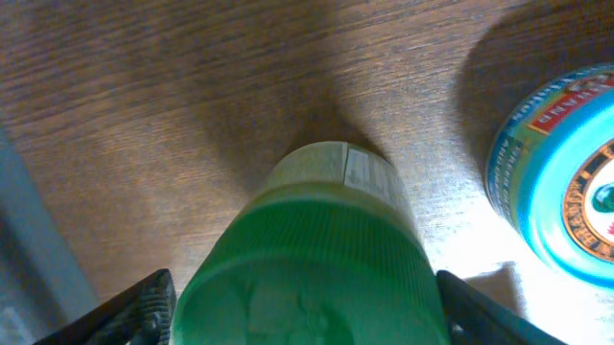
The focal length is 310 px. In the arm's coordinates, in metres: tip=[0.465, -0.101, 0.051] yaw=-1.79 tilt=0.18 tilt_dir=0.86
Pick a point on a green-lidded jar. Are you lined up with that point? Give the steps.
Green-lidded jar: pixel (314, 276)
Going straight down, the gripper lands at: (324, 204)
Offset right in the picture: about 0.006 m, after correcting for the viewing angle (in raw pixels, the point is left of the landing spot)
Offset up in the picture: about 0.025 m, after correcting for the viewing angle (in raw pixels, the point is below the landing spot)
Picture right, in the arm's axes = (cos(yaw), sin(yaw)) = (cos(-1.79), sin(-1.79)) = (-0.217, -0.976)
Picture up, in the arm's axes = (-sin(yaw), cos(yaw)) = (0.976, -0.217)
Move = offset right * picture right + offset up * picture up = 0.006 * (-0.217, -0.976) + 0.025 * (0.976, -0.217) = (0.023, -0.011) m
Target = tip + move = (0.465, -0.101) + (0.023, -0.011) = (0.488, -0.112) m
Distance to move = sqrt(0.023^2 + (-0.011)^2) = 0.025 m
Lined up (within 0.02 m)? 0.025 >= 0.02, so no
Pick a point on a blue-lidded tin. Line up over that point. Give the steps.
Blue-lidded tin: pixel (551, 161)
Going straight down, the gripper lands at: (324, 204)
Offset right in the picture: about 0.072 m
Offset up in the picture: about 0.036 m
Picture right, in the arm's axes = (cos(yaw), sin(yaw)) = (cos(-1.79), sin(-1.79)) = (-0.217, -0.976)
Picture up, in the arm's axes = (-sin(yaw), cos(yaw)) = (0.976, -0.217)
Move = offset right * picture right + offset up * picture up = 0.072 * (-0.217, -0.976) + 0.036 * (0.976, -0.217) = (0.020, -0.078) m
Target = tip + move = (0.465, -0.101) + (0.020, -0.078) = (0.485, -0.179) m
Distance to move = sqrt(0.020^2 + (-0.078)^2) = 0.081 m
Lined up before the move (within 0.02 m)? 0.081 >= 0.02, so no
